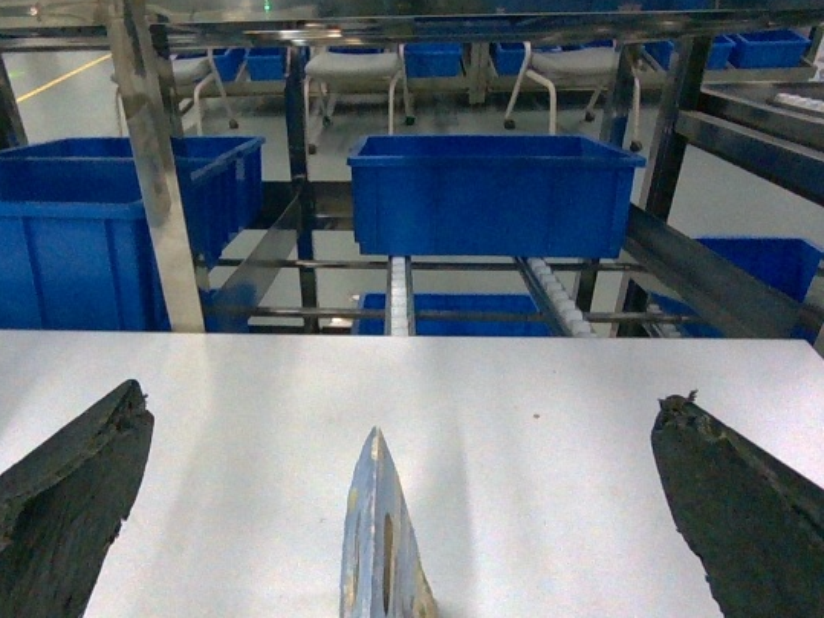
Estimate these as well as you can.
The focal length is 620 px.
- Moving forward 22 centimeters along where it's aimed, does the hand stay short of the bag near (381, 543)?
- No.
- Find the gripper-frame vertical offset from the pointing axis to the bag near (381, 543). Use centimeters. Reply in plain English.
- For the arm to point straight at the bag near (381, 543), its up/down shift in the gripper's own frame is 17.6 centimeters down.
